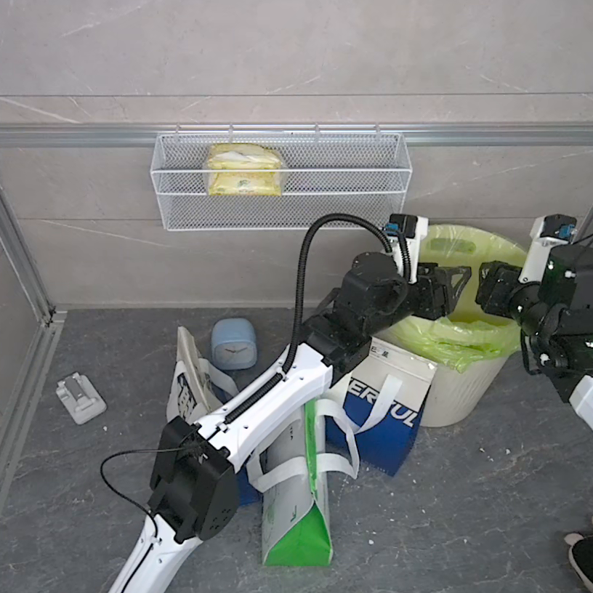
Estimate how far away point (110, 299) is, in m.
1.275
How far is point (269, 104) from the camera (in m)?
0.908
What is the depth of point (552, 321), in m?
0.618
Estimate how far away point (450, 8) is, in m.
0.799
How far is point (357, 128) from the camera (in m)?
0.922
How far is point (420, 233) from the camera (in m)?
0.720
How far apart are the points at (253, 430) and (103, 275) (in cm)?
74.2
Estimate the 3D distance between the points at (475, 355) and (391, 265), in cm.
25.3
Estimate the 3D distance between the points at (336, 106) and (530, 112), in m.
0.341
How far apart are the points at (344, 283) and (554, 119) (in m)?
0.592
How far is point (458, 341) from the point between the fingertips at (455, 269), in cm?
10.7
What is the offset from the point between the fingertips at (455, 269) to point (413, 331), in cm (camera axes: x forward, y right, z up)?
3.6, -5.4, -9.0
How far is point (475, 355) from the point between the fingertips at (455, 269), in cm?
13.5
